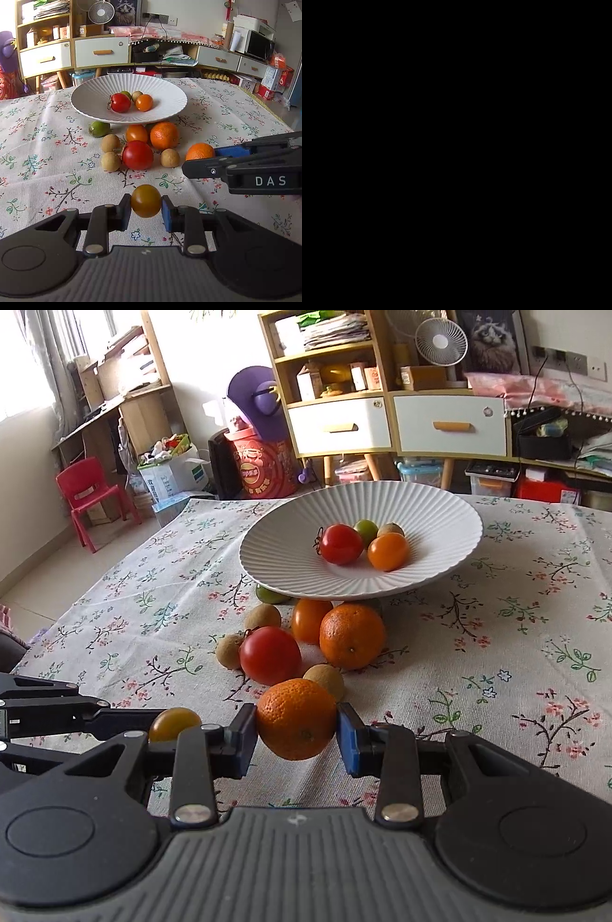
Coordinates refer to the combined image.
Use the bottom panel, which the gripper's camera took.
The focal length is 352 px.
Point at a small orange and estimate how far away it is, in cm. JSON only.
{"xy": [297, 718], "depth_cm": 12.2}
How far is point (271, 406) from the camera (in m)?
1.143
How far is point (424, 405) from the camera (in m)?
0.869
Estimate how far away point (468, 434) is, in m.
0.869
